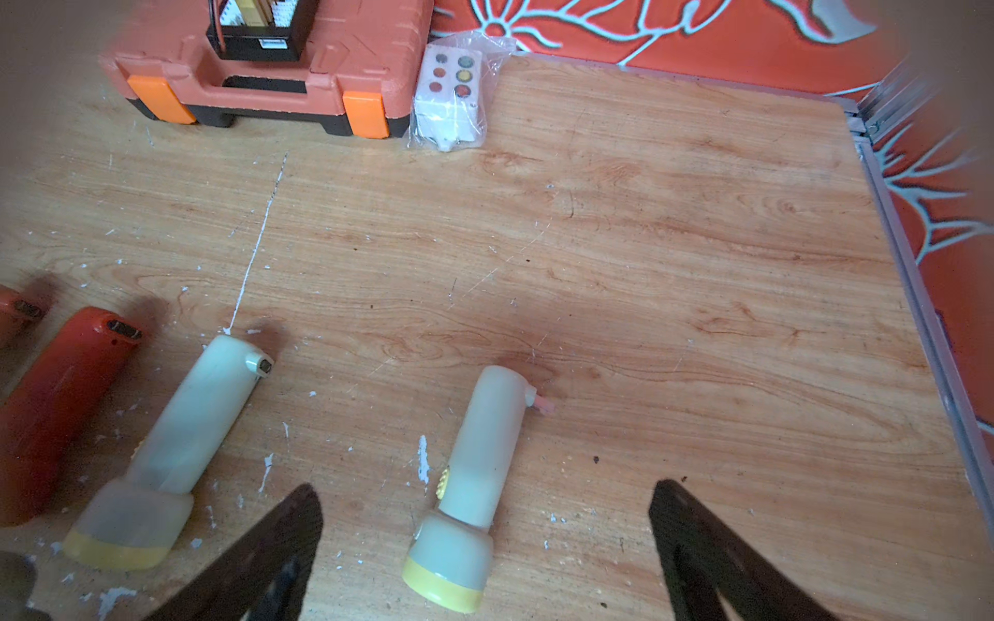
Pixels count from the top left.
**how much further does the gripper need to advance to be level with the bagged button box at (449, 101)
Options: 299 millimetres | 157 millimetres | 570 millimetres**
299 millimetres

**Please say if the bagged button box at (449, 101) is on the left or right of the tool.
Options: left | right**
left

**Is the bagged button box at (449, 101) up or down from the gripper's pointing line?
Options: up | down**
up

